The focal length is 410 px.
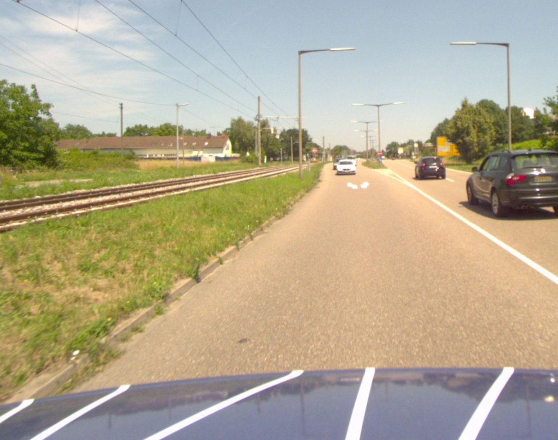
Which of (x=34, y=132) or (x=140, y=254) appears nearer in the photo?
(x=140, y=254)

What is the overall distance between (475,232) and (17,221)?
1040cm

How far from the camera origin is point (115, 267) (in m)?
5.81

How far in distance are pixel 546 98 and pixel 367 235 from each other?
142ft

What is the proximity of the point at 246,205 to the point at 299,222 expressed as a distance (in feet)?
5.16

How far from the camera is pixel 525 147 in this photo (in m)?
52.2

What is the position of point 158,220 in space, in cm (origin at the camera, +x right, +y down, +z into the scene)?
(-216, -4, 860)

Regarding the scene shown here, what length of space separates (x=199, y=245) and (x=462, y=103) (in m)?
57.3

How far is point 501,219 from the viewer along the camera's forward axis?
375 inches

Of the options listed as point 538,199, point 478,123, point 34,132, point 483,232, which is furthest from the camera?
point 478,123

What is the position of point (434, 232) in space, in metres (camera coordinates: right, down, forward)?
(3.45, 0.31, 8.61)

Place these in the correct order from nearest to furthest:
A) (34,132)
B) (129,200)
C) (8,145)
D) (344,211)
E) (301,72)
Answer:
(344,211)
(129,200)
(301,72)
(8,145)
(34,132)

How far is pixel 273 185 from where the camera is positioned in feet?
61.4

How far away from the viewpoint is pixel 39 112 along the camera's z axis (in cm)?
4526

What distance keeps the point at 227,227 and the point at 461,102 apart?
2198 inches

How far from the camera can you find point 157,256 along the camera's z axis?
6.64 m

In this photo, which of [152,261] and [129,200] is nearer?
[152,261]

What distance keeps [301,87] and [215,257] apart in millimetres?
21669

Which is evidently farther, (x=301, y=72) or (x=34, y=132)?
(x=34, y=132)

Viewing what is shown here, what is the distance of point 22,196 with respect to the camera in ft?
53.2

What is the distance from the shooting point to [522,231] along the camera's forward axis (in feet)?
24.8

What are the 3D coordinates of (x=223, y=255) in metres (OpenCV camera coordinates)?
(-0.83, 0.57, 7.45)

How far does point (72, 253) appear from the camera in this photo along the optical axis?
5993mm
